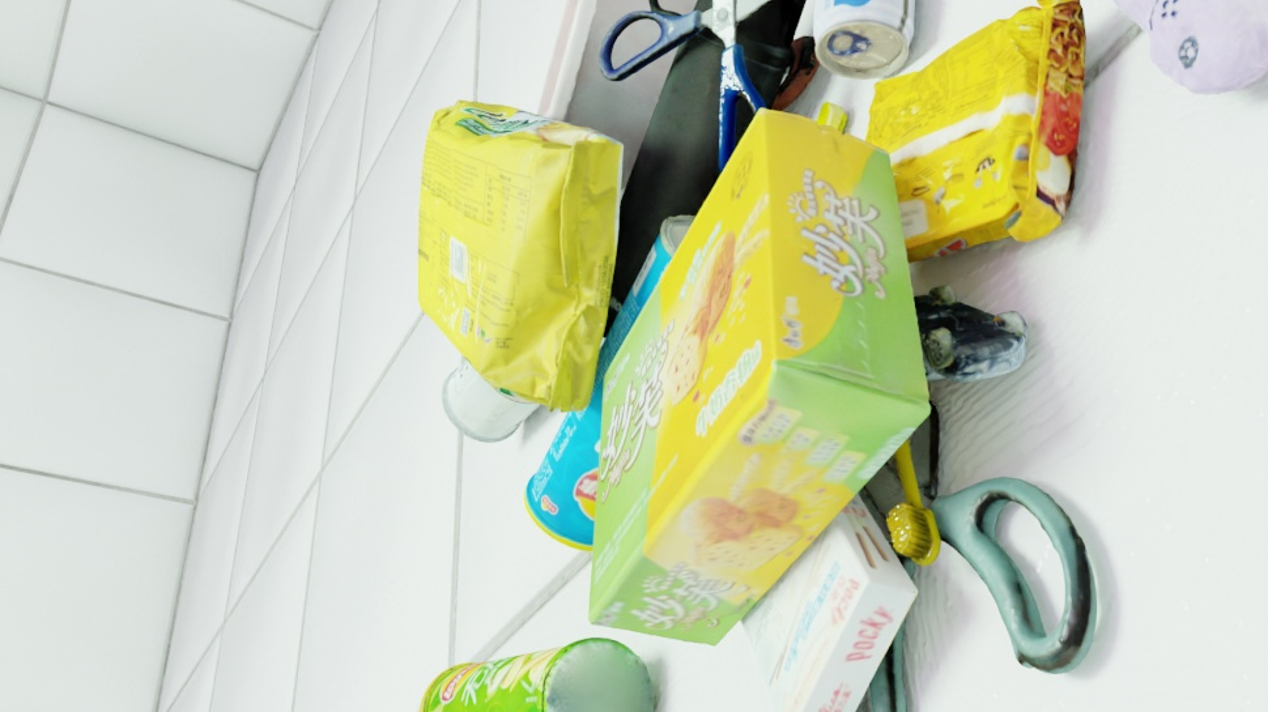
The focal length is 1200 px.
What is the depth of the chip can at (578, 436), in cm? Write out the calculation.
Opposite edges: (667, 218), (565, 546)
Physical span parallel to the image plane ≈ 20.6 cm
Span in the image = √((667 - 565)² + (546 - 218)²) = 343 px
Depth = focal length · physical span / span in the image = 1200 · 20.6 / 343 = 72.1 cm
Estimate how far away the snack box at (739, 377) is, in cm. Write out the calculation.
Opposite edges: (881, 150), (607, 627)
Physical span parallel to the image plane ≈ 25.5 cm
Span in the image = √((881 - 607)² + (627 - 150)²) = 550 px
Depth = focal length · physical span / span in the image = 1200 · 25.5 / 550 = 55.6 cm
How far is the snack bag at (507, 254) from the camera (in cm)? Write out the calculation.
Opposite edges: (523, 110), (525, 400)
Physical span parallel to the image plane ≈ 17.8 cm
Span in the image = √((525 - 523)² + (400 - 110)²) = 290 px
Depth = focal length · physical span / span in the image = 1200 · 17.8 / 290 = 73.7 cm
